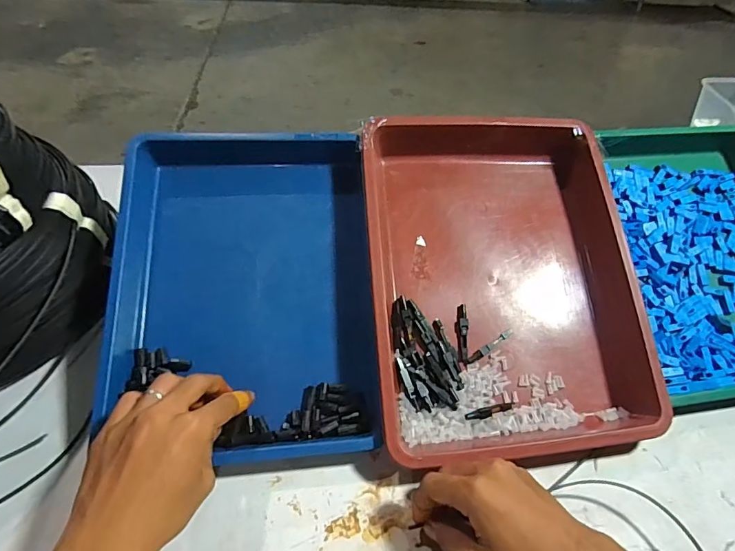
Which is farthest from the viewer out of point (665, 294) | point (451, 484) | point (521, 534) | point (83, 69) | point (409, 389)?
point (83, 69)

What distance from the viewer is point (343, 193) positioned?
1.662ft

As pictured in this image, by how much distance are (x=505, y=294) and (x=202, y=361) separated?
0.31 metres

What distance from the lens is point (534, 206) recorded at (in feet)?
1.68

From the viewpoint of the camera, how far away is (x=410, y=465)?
364 millimetres

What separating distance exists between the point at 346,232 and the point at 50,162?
0.978 feet

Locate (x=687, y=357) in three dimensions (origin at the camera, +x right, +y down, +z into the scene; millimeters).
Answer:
(334, 86, 436)

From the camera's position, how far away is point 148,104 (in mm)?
2261

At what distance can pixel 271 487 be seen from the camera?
39.3cm

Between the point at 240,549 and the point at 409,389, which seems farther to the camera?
the point at 409,389

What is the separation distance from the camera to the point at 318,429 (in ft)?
1.35

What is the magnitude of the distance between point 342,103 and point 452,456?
230.5 cm

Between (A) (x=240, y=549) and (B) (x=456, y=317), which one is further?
(B) (x=456, y=317)

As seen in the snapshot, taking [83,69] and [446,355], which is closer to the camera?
[446,355]

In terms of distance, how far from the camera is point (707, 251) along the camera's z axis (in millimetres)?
488

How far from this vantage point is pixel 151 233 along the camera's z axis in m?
0.47

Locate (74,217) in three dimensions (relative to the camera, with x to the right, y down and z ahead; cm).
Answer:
(-28.2, -5.6, 47.2)

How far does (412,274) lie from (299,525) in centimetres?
24.9

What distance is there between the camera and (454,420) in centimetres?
41.6

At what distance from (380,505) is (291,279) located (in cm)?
22.7

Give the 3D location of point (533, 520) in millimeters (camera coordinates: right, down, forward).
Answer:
(113, 166, 294)

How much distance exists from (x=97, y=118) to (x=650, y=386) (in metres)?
2.44

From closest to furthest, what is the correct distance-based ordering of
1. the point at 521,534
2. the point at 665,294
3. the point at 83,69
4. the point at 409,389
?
the point at 521,534 → the point at 409,389 → the point at 665,294 → the point at 83,69
